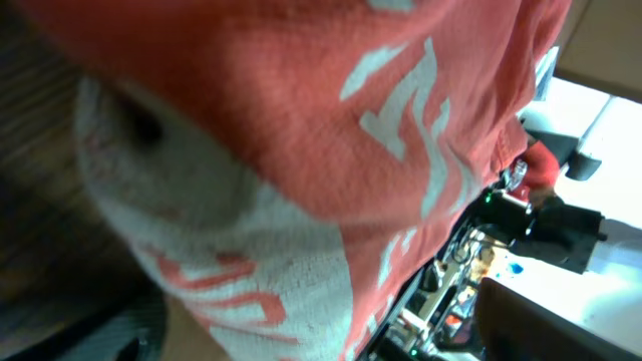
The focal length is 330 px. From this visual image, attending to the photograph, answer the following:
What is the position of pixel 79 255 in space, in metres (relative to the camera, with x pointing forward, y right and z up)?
(0.073, -0.055, -0.017)

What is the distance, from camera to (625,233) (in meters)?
0.387

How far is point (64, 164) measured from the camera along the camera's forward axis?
63 mm

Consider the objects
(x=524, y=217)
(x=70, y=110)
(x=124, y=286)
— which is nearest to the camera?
(x=70, y=110)

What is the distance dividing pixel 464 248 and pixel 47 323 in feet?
1.685

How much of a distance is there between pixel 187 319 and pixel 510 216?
46.8 cm

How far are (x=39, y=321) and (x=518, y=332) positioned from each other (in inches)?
4.28

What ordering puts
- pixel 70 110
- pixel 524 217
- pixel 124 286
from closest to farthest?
1. pixel 70 110
2. pixel 124 286
3. pixel 524 217

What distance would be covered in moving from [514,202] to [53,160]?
1.716 ft

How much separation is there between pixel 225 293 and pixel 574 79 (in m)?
0.905

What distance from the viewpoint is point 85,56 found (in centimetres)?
5.7

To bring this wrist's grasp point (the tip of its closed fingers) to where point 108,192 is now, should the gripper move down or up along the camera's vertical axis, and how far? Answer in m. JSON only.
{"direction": "up", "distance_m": 0.031}

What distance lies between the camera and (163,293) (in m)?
0.093

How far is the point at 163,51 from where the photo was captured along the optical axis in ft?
0.208

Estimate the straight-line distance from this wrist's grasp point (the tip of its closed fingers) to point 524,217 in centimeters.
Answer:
45.7

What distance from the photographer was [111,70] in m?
0.060

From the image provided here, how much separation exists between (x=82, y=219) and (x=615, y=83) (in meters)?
0.933

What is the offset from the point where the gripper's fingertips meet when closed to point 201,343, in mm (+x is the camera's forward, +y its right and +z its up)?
(30, -46, -29)

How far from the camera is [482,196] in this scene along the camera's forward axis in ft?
1.582

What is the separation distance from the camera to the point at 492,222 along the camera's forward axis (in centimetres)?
47.1

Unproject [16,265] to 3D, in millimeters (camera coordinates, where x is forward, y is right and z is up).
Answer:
(64, -61, -17)

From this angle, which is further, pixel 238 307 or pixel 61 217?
pixel 238 307

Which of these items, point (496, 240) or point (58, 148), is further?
point (496, 240)

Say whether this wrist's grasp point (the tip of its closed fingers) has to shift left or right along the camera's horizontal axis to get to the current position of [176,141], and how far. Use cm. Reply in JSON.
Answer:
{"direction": "left", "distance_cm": 3.2}

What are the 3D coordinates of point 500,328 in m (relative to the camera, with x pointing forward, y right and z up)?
(0.081, 0.045, -0.037)

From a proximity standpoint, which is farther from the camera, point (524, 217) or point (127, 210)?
point (524, 217)

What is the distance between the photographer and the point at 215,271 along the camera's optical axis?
85mm
